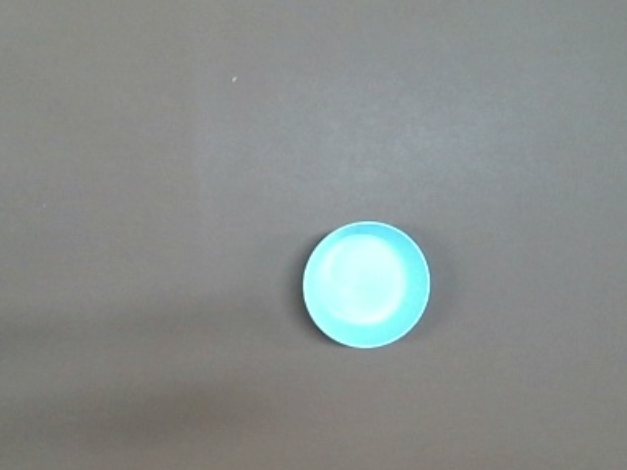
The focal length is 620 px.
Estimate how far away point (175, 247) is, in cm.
63.0
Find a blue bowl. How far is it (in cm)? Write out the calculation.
Location: (366, 286)
Edge pixels: (302, 285), (430, 285)
Span in the image = 430 - 302 = 128 px
Actual span ~ 12.6 cm
Depth = focal length * actual span / span in the image = 620 * 12.6 / 128 = 61.0 cm
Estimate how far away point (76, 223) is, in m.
0.63
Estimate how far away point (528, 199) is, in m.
0.62
